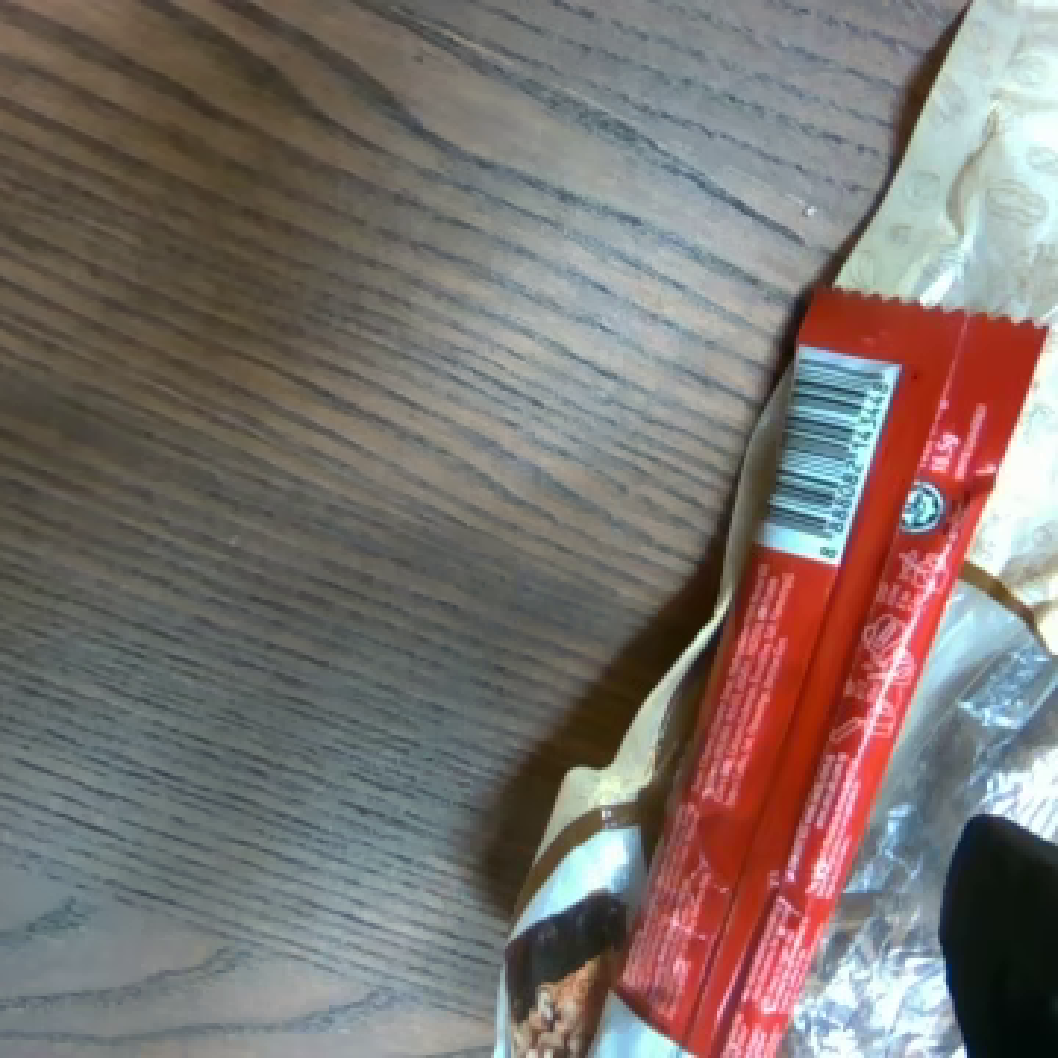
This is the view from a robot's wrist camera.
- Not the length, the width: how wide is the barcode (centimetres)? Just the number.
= 1.3
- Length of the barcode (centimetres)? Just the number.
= 3.2
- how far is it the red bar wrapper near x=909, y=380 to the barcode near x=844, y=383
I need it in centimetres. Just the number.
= 0.9
